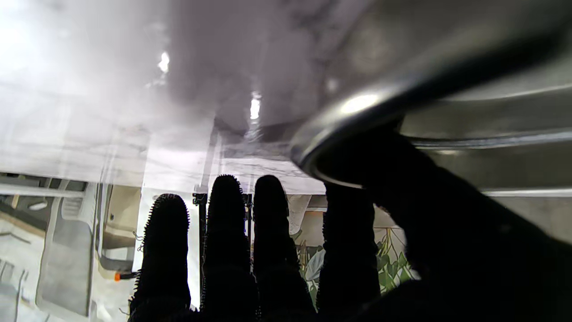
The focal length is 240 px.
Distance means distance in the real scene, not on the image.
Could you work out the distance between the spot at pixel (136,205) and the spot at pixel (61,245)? Estimated: 452 millimeters.
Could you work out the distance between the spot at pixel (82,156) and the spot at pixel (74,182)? Estimated: 1101 millimeters.
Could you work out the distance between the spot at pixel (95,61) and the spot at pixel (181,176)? Estimated: 214 millimeters.
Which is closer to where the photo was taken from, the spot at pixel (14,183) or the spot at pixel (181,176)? The spot at pixel (181,176) is nearer the lens.
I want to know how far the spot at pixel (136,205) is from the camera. The depth is 889 millimeters.
